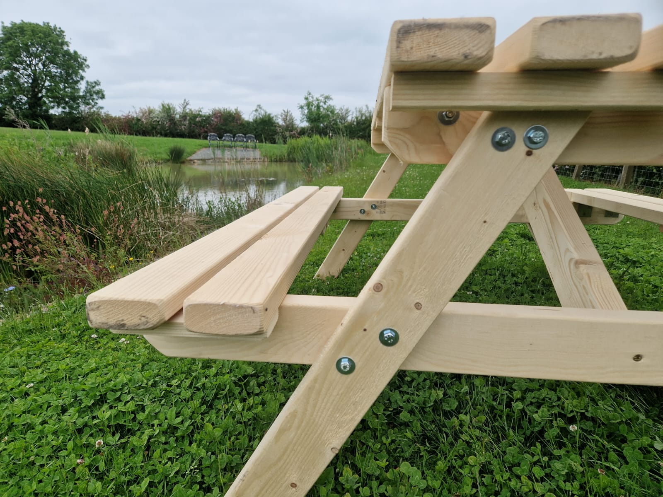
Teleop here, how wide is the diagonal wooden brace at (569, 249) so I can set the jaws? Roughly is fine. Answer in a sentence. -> I'd say 14 centimeters.
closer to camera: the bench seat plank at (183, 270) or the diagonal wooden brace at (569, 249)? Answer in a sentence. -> The bench seat plank is closest.
